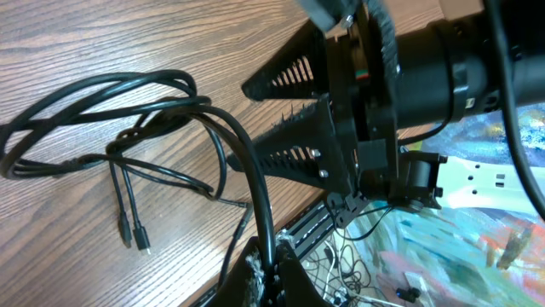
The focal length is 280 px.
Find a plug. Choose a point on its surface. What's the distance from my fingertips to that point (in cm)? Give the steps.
Where the fingertips would meet: at (270, 252), depth ≈ 9.5 cm
Plug: at (139, 231), depth ≈ 33.6 cm
Ahead = object depth - fingertip depth = 33.6 - 9.5 = 24.1 cm
Right of the fingertips ≈ -16.3 cm
Down from the fingertips ≈ 6.1 cm
Straight-line distance = √(ahead² + right² + down²) = √(24.1² + (-16.3)² + 6.1²) = 29.7 cm
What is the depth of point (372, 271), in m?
1.750
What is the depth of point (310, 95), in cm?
22.2
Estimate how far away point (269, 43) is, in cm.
46.0
